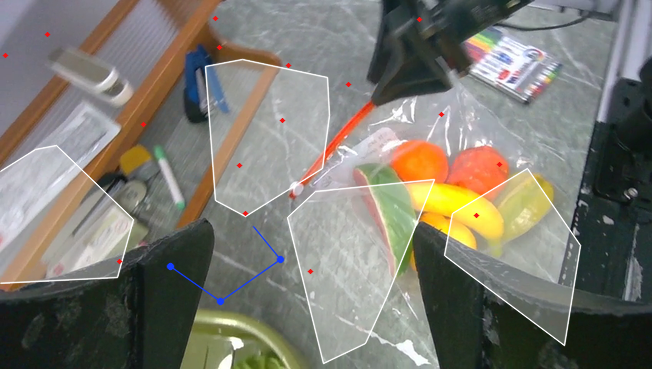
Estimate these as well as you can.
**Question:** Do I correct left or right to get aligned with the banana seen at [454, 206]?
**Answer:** right

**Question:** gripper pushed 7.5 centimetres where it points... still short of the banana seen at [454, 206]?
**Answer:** yep

